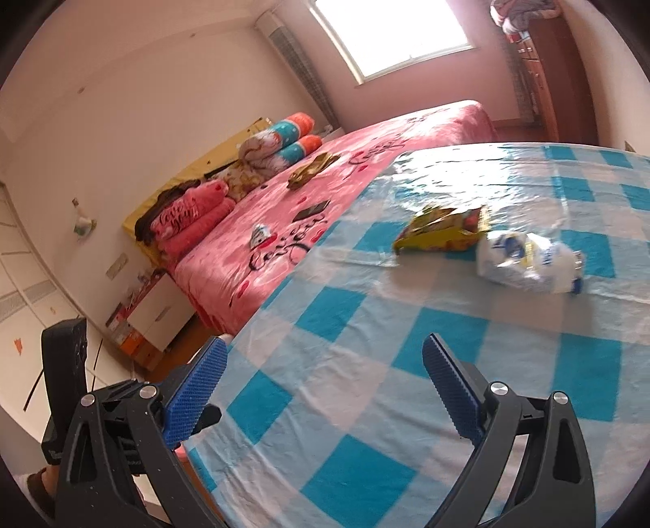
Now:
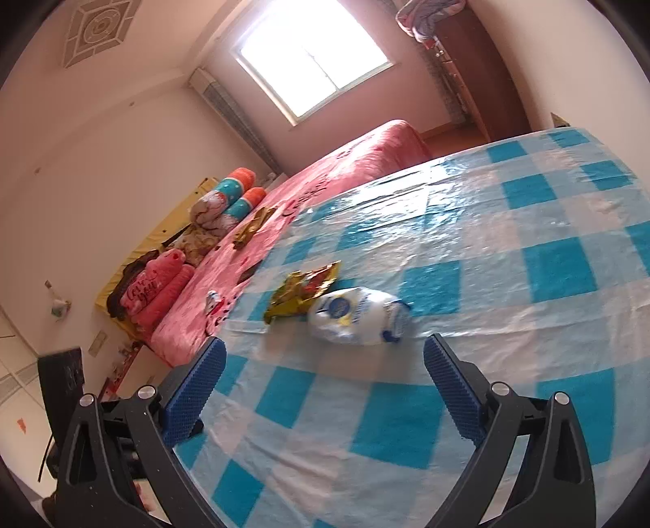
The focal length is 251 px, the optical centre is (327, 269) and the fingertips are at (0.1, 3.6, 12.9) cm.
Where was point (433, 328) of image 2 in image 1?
[601, 288]
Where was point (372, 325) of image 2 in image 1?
[565, 271]
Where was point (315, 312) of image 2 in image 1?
[487, 247]
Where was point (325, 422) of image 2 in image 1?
[514, 378]
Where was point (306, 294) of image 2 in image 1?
[469, 226]
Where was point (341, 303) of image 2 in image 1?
[514, 244]
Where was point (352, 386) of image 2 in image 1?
[537, 335]
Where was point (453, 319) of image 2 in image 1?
[613, 283]
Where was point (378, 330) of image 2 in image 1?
[571, 277]
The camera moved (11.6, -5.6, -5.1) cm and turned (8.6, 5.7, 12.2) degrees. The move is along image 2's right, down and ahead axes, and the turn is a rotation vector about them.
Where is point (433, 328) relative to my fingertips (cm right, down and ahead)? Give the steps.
Same point in image 1: (601, 288)
Lens distortion: too large to triangulate
Estimated depth ≈ 16.9 cm
Right of the camera ≈ 7.8 cm
Down from the camera ≈ 4.4 cm
Offset = (right, down, depth) - fingertips = (7.8, 4.4, 16.9) - (0.1, 3.6, 12.9) = (7.7, 0.8, 4.0) cm
Is that point where the fingertips would close? no
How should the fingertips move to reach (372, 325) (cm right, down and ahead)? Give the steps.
Same point in image 1: (565, 271)
Lens distortion: too large to triangulate
Estimated depth ≈ 17.6 cm
Right of the camera ≈ 3.3 cm
Down from the camera ≈ 4.1 cm
Offset = (right, down, depth) - fingertips = (3.3, 4.1, 17.6) - (0.1, 3.6, 12.9) = (3.2, 0.5, 4.7) cm
Is that point where the fingertips would close? no
